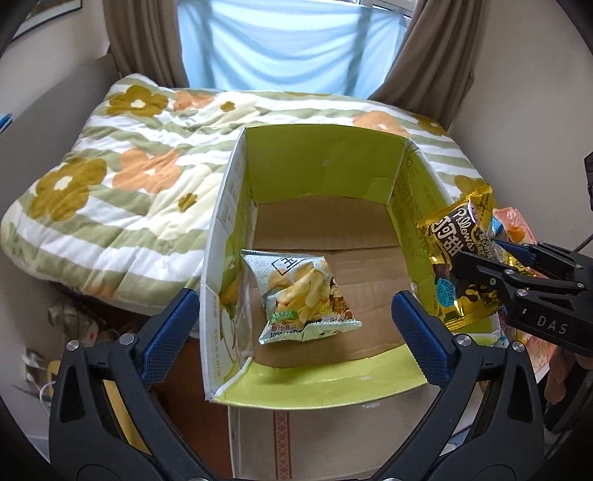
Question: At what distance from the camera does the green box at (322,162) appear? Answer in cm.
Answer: 36.4 cm

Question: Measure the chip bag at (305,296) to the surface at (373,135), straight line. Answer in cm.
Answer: 27.2 cm

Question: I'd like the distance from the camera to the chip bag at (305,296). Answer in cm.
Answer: 22.0 cm

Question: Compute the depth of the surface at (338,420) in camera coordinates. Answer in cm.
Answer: 20.6 cm

